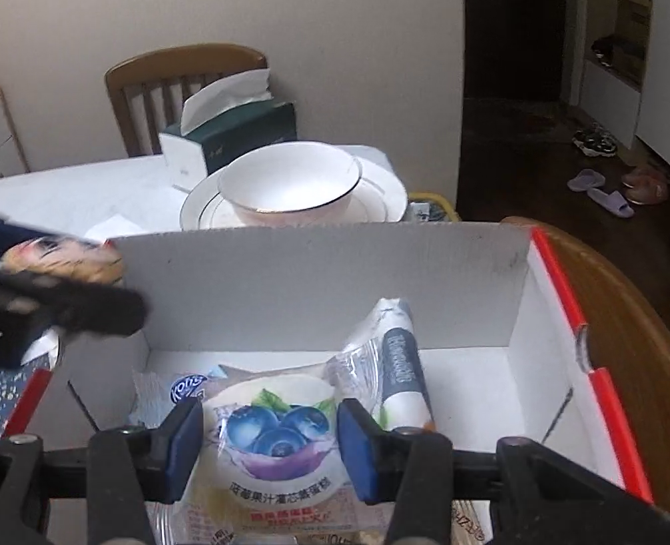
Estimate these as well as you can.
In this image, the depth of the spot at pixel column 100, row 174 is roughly 63.3cm.
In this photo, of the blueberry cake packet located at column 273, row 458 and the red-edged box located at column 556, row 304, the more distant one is the red-edged box.
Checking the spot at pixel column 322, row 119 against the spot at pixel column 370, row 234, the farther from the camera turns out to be the spot at pixel column 322, row 119.
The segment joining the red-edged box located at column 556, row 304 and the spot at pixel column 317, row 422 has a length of 17.7cm.
